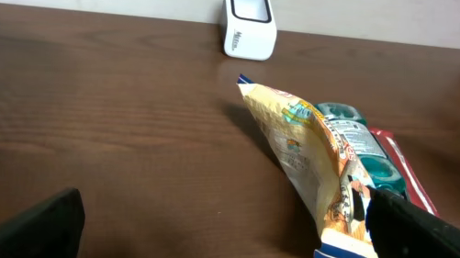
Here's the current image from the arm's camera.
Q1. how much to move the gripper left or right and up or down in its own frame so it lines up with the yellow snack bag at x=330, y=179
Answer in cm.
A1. right: 8.1 cm, then down: 8.0 cm

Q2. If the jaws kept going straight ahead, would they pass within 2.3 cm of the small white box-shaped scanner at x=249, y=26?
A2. no

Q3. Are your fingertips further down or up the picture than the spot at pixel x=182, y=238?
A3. up

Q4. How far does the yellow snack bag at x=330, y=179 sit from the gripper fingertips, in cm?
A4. approx. 15.6 cm

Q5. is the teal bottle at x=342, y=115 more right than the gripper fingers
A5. yes

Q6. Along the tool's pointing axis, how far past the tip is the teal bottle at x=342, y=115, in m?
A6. approx. 0.261 m

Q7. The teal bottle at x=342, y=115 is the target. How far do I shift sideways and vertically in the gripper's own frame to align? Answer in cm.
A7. right: 15.2 cm, then down: 11.0 cm

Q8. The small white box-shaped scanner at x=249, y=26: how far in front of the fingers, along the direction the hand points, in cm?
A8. approx. 42.9 cm

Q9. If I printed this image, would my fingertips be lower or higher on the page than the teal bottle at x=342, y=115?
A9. lower

